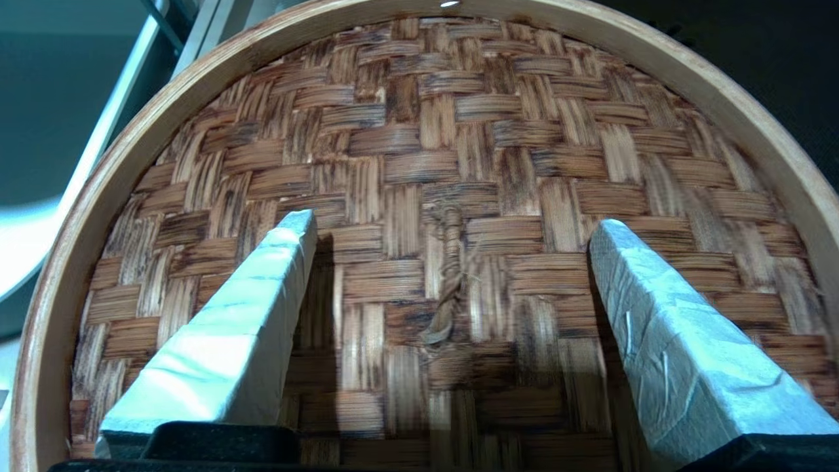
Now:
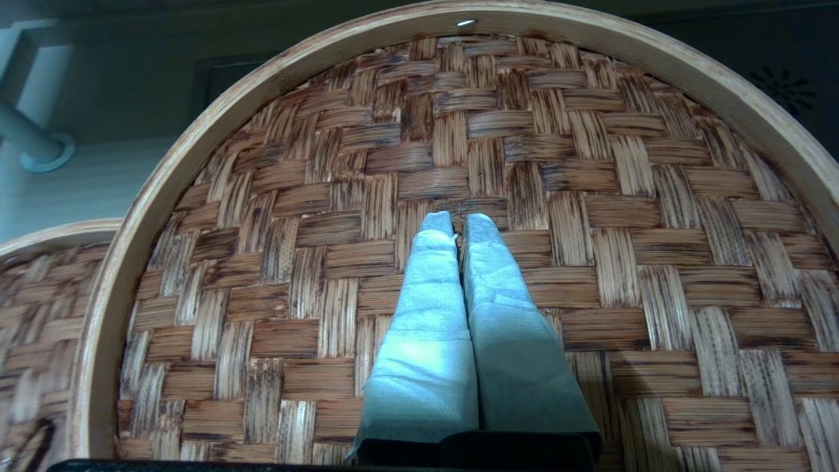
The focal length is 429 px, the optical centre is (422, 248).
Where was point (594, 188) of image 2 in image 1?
moved
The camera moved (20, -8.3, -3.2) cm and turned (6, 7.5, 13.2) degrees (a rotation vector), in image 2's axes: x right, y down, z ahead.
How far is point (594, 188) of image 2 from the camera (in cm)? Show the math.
Same point in image 1: it moved, so can't triangulate
Depth ≈ 14.3 cm
